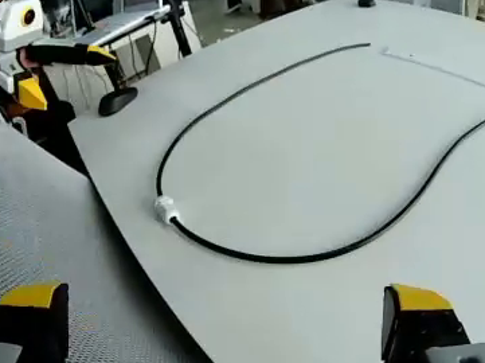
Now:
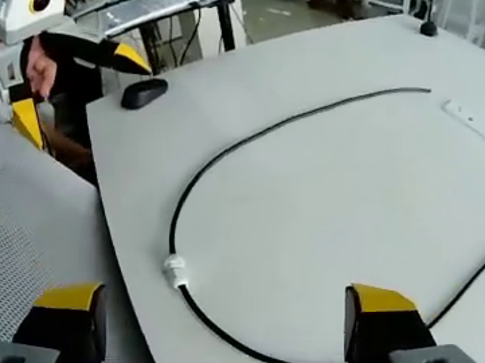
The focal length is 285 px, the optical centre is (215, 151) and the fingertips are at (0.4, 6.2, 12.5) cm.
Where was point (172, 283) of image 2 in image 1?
[163, 219]
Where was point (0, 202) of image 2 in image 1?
out of view
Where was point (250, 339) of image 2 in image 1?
[245, 246]
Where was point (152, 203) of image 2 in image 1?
[138, 170]
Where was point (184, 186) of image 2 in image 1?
[164, 151]
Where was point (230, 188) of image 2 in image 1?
[205, 145]
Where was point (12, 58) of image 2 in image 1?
[10, 61]
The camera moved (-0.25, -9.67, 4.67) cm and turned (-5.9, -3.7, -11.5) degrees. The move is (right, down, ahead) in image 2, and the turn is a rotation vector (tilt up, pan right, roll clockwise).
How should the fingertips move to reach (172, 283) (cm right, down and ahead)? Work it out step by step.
In image 1: (163, 219)
Lens distortion: too large to triangulate
Depth by eye ≈ 25.2 cm
Right of the camera ≈ -4.2 cm
Down from the camera ≈ 12.7 cm
From the fingertips = (right, down, depth) − fingertips = (-4.2, 12.7, 25.2) − (0.4, 6.2, 12.5) = (-4.6, 6.5, 12.7) cm
Between the fingers? no
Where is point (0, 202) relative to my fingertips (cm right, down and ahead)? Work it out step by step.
In image 1: out of view, so can't triangulate
Depth by eye ≈ 22.0 cm
Right of the camera ≈ -21.3 cm
Down from the camera ≈ 5.0 cm
From the fingertips = (right, down, depth) − fingertips = (-21.3, 5.0, 22.0) − (0.4, 6.2, 12.5) = (-21.7, -1.2, 9.5) cm
Between the fingers? no
